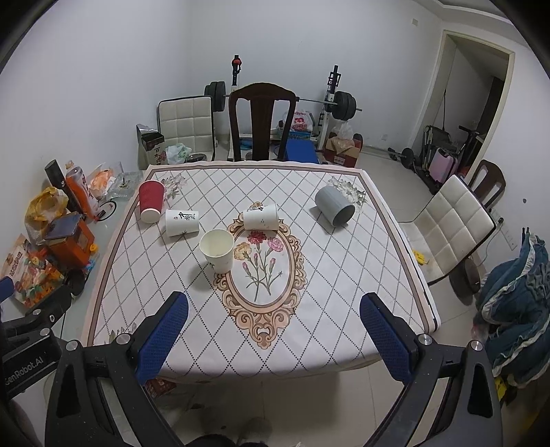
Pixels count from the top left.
Query: So how far away from us is the spot at (x=310, y=358) in this picture? (Unit: m)
Result: 0.369 meters
Query: the spot at (x=340, y=140) further from lens than the spot at (x=194, y=323)
(yes/no)
Result: yes
Query: Camera distance of the spot at (x=319, y=412)? (Unit: m)
Result: 0.780 meters
Query: Is the spot at (x=152, y=214) in front of the spot at (x=392, y=350), as seen from the camera? (yes/no)
Result: no
Query: From the camera, how far is the spot at (x=284, y=392)? (Unit: m)
Result: 0.853 meters
